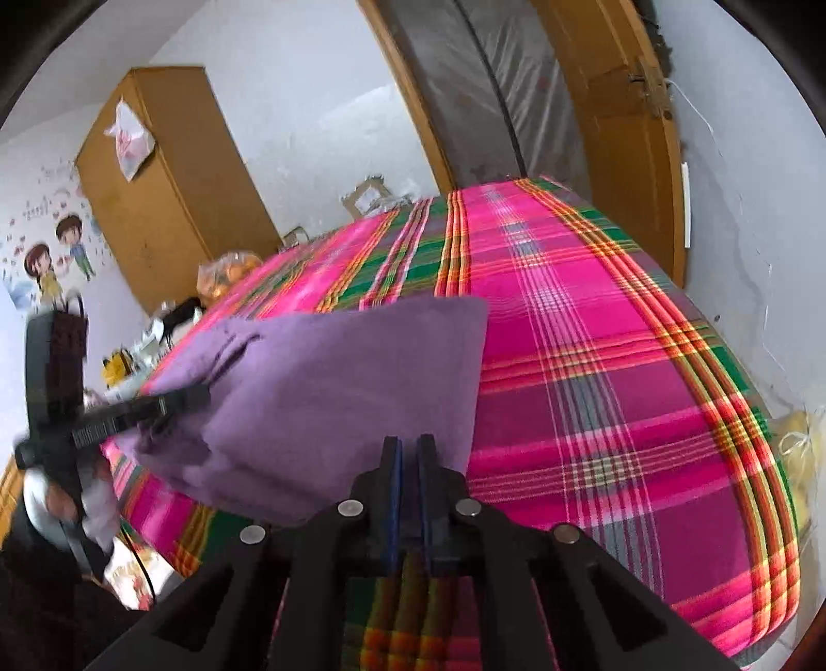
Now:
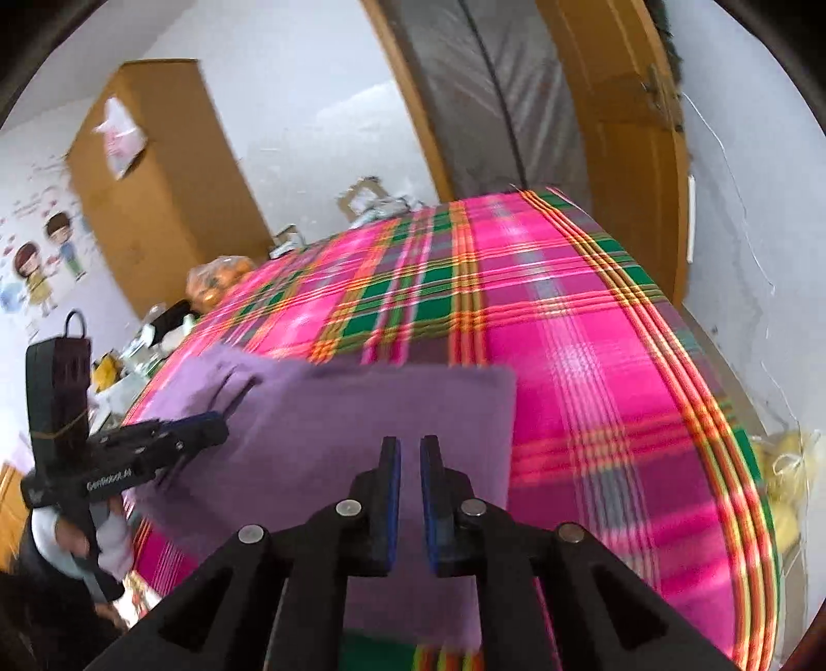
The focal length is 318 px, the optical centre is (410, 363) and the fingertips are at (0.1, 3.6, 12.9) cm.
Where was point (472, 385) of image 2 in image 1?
[450, 313]
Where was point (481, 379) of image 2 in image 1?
[455, 306]
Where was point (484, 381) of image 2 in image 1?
[457, 307]
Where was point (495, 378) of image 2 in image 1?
[467, 304]
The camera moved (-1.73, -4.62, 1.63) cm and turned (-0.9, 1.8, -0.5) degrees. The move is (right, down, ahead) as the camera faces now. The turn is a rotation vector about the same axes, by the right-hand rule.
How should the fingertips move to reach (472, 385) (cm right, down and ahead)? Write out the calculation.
Match in image 1: (450, 313)
Lens distortion: small
Corrected for the turn = (450, 313) rotated by (0.9, -1.8, 0.5) degrees = (440, 308)
Disparity in y = 308 − 385 = -77 px
Pixels from centre = 308 − 363 = -55 px
Depth = (focal length × move down − pixels from centre × move ahead) / disparity = (318 × (-4.62) − (-55) × 1.63) / (-77) = (-1469.16 − (-89.65)) / (-77) = -1379.51 / (-77) = 17.9 cm
Right of the camera = (x − centre x) × depth / focal length = (472 − 410) × 17.9 / 318 = 3.5 cm
Down from the camera = (y − centre y) × depth / focal length = (385 − 363) × 17.9 / 318 = 1.2 cm
From the fingertips = (right, down, depth) − fingertips = (3.5, 1.2, 17.9) − (0.1, 3.6, 12.9) = (3.4, -2.4, 5.0) cm
Would closing now pinch that exact spot? no
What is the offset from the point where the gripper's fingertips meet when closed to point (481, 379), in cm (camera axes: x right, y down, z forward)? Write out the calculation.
Match in image 1: (455, 306)
Lens distortion: small
Corrected for the turn = (455, 306) rotated by (0.9, -1.8, 0.5) degrees = (445, 301)
Disparity in y = 301 − 379 = -78 px
Pixels from centre = 301 − 363 = -62 px
Depth = (focal length × move down − pixels from centre × move ahead) / disparity = (318 × (-4.62) − (-62) × 1.63) / (-78) = (-1469.16 − (-101.06)) / (-78) = -1368.1 / (-78) = 17.5 cm
Right of the camera = (x − centre x) × depth / focal length = (481 − 410) × 17.5 / 318 = 3.9 cm
Down from the camera = (y − centre y) × depth / focal length = (379 − 363) × 17.5 / 318 = 0.9 cm
From the fingertips = (right, down, depth) − fingertips = (3.9, 0.9, 17.5) − (0.1, 3.6, 12.9) = (3.8, -2.7, 4.6) cm
Would closing now pinch that exact spot? no
